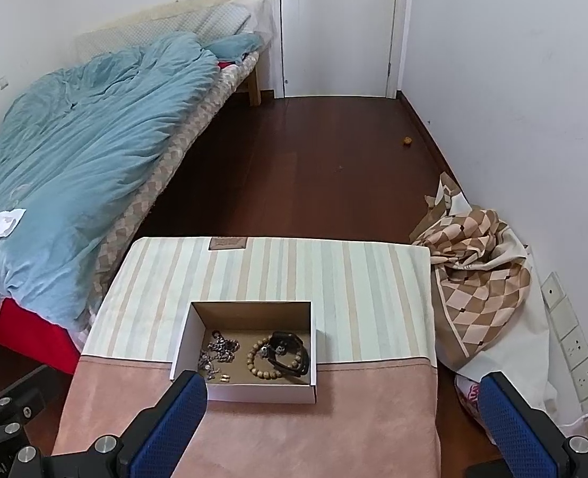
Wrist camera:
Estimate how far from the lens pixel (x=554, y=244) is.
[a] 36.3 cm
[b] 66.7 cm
b

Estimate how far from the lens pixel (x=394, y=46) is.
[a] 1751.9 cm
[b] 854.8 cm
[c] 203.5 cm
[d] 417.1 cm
c

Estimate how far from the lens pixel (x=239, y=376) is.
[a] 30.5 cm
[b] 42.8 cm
b

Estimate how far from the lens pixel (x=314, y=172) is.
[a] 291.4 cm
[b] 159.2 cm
b

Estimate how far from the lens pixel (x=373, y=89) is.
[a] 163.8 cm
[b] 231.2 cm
b

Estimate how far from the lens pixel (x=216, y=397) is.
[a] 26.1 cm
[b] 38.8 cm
b

